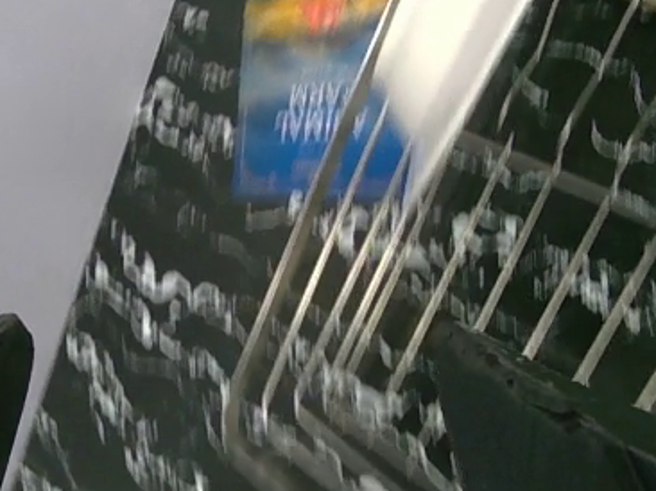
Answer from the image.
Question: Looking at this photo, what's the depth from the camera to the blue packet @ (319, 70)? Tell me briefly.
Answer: It's about 49.3 cm away.

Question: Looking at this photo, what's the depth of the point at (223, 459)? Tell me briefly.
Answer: It's about 54.3 cm away.

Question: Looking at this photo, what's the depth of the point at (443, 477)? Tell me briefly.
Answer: It's about 45.1 cm away.

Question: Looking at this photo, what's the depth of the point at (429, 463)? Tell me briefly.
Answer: It's about 45.6 cm away.

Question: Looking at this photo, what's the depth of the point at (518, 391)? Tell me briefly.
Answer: It's about 10.9 cm away.

